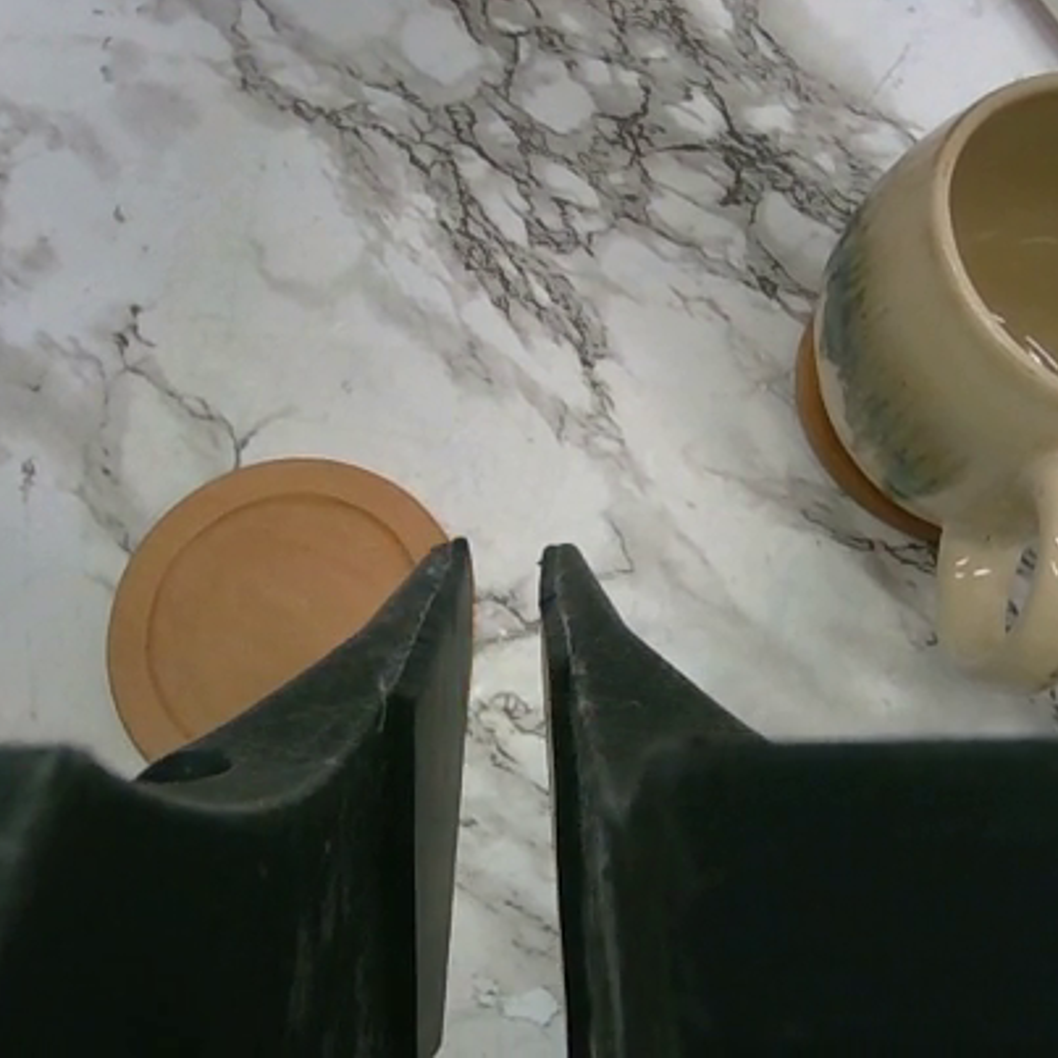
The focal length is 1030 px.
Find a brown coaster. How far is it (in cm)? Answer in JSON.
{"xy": [287, 552], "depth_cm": 26.4}
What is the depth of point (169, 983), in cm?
4.6
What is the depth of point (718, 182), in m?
0.32
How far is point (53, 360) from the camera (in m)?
0.29
